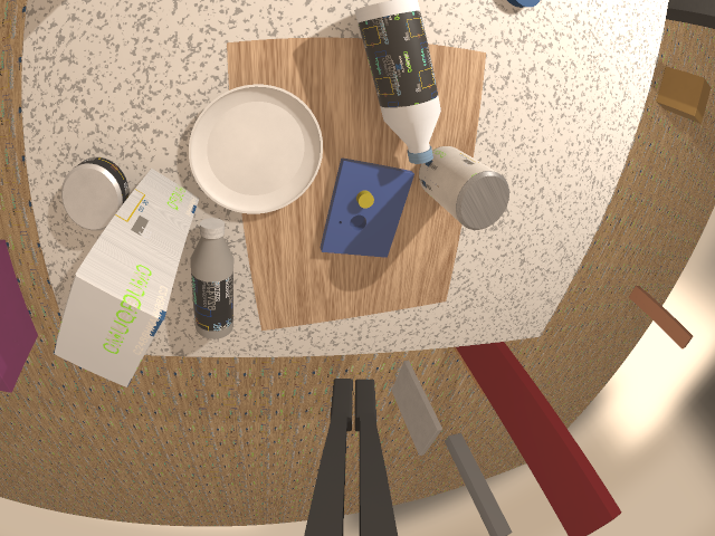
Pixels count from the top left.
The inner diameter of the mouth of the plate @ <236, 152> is 150 mm.
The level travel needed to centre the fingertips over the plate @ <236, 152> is 49 mm.
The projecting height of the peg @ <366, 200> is 10 mm.
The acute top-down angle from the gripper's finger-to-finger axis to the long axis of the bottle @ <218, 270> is 79°.
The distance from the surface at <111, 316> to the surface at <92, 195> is 209 mm.
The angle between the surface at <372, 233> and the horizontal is 0°.
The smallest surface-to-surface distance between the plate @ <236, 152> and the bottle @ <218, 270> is 15 mm.
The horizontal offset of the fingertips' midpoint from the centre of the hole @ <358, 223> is 113 mm.
